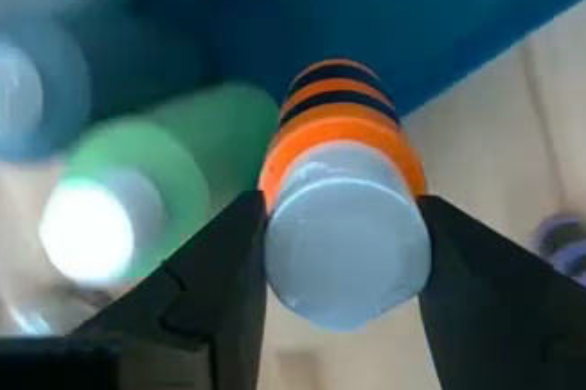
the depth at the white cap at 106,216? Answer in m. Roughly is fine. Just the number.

0.15

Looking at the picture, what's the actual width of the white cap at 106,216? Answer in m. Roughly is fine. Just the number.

0.03

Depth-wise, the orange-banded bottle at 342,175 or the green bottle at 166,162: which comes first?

orange-banded bottle

